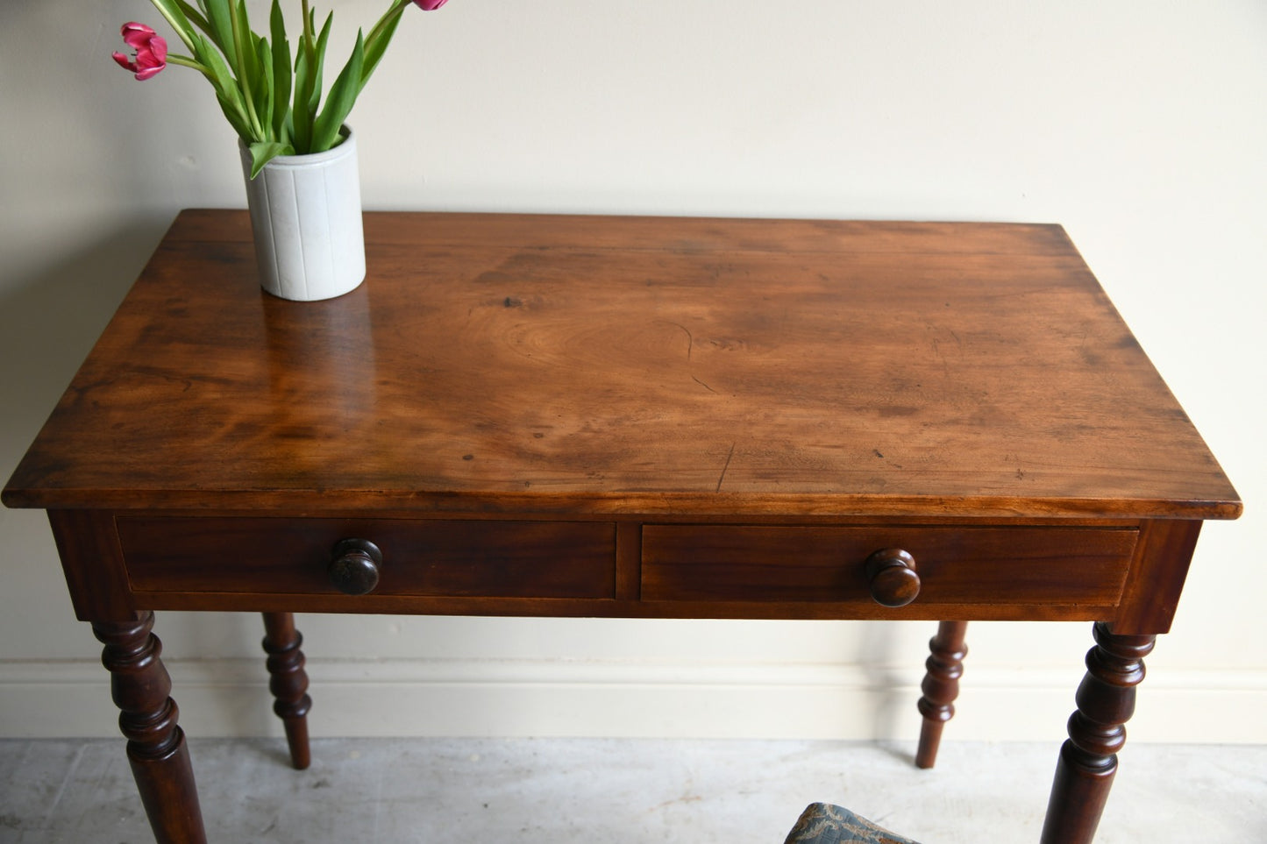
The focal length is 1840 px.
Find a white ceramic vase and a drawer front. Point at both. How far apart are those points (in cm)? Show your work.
White ceramic vase: pixel (308, 222), depth ≈ 178.7 cm
Drawer front: pixel (398, 546), depth ≈ 165.2 cm
Offset in the image plane ≈ 32.3 cm
Depth offset = 178.7 − 165.2 = 13.5 cm
Total distance = √(offset in the image plane² + depth offset²) = √(32.3² + 13.5²) = 35.0 cm
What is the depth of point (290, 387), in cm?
170.6
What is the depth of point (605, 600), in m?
1.697
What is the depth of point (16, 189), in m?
2.018
